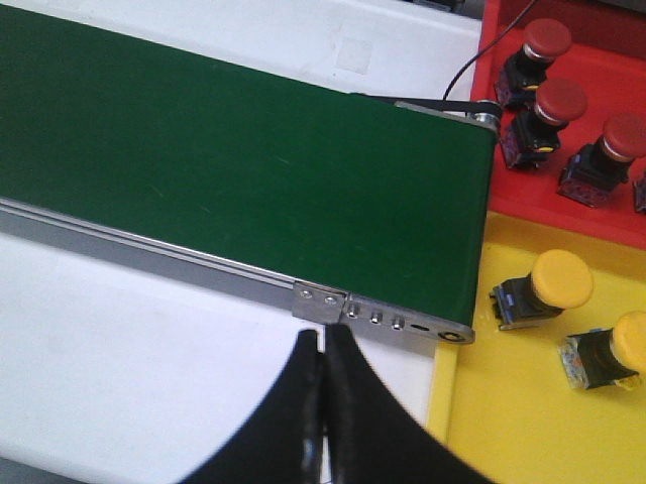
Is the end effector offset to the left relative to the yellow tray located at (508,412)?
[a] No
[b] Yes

[b]

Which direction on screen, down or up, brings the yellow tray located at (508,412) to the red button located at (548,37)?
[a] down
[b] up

[b]

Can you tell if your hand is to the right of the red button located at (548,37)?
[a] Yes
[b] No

[b]

